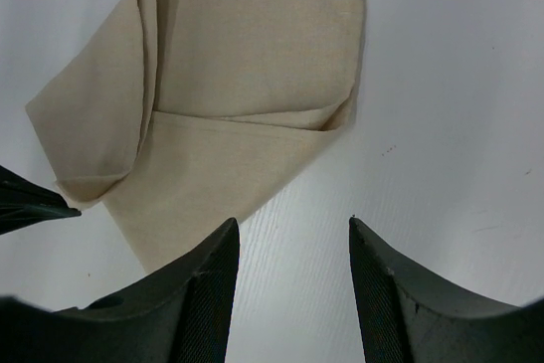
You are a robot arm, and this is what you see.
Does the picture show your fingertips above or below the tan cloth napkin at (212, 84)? below
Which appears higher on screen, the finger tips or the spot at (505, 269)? the finger tips
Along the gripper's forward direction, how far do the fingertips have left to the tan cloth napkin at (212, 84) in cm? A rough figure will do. 22
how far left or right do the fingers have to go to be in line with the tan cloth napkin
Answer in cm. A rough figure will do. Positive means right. -8
